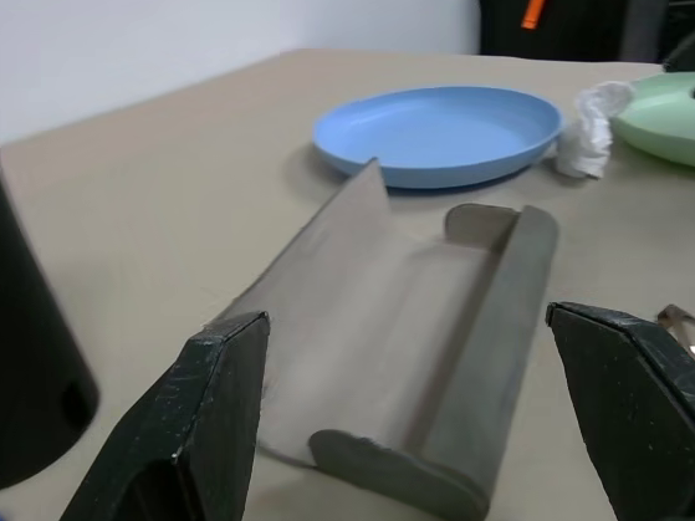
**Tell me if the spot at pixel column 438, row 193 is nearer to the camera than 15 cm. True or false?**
False.

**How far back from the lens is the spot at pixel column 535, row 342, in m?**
0.202 m.

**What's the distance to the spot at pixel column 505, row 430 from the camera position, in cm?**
14.6 cm.

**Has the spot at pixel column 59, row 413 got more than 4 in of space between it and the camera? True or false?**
True.

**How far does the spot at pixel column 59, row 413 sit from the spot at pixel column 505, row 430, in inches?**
6.2 in.

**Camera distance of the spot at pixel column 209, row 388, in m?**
0.069 m.

